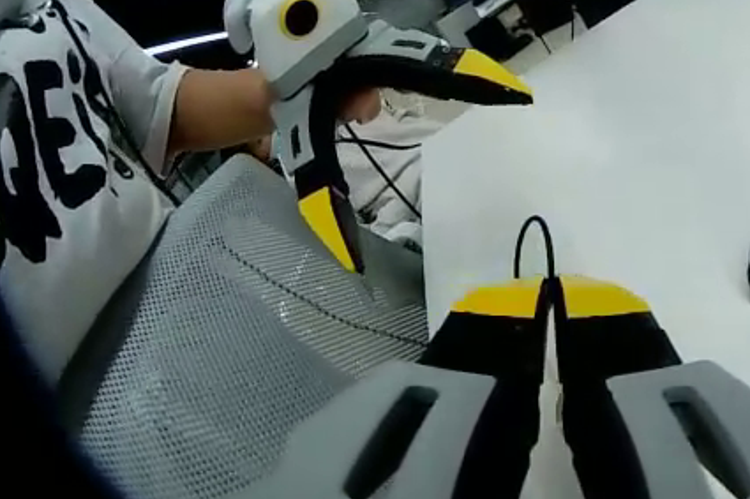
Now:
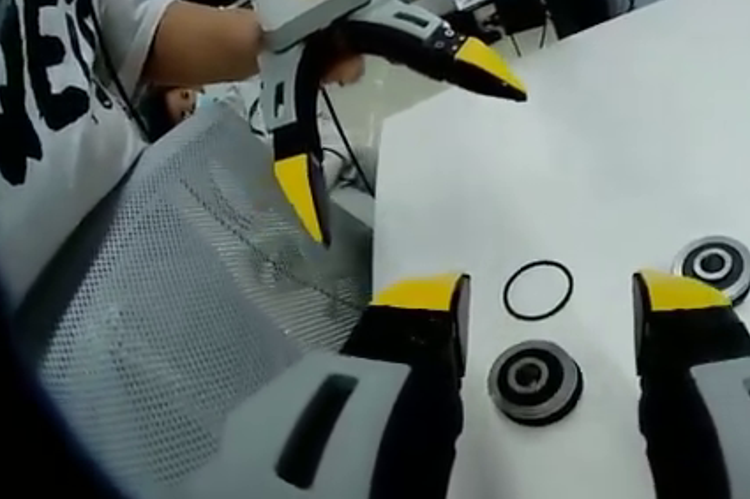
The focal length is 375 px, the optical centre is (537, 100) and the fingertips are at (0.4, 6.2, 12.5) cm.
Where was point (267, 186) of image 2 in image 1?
[298, 227]
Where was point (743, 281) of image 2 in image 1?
out of view
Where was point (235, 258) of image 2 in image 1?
[274, 306]
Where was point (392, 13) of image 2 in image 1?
[390, 42]
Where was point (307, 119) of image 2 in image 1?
[326, 155]
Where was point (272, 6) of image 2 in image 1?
[272, 56]
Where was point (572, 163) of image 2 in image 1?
[617, 156]
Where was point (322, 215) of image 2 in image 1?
[353, 247]
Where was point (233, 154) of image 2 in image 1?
[263, 202]
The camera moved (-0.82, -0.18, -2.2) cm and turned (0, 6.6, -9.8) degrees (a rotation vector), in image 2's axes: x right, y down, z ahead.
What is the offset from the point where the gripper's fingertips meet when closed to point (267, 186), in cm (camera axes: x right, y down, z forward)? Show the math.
In image 1: (298, 227)
Lens distortion: too large to triangulate
Depth ≈ 23.4 cm
Right of the camera ≈ -21.4 cm
Down from the camera ≈ 6.8 cm
From the fingertips = (right, down, depth) - fingertips = (-21.4, 6.8, 23.4) - (0.4, 6.2, 12.5) = (-21.8, 0.6, 10.9) cm
Between the fingers? no
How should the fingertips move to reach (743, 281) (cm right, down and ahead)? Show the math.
In image 1: out of view, so can't triangulate
Depth ≈ 14.2 cm
Right of the camera ≈ 9.7 cm
Down from the camera ≈ 8.5 cm
From the fingertips = (right, down, depth) - fingertips = (9.7, 8.5, 14.2) - (0.4, 6.2, 12.5) = (9.3, 2.3, 1.7) cm
Between the fingers? no
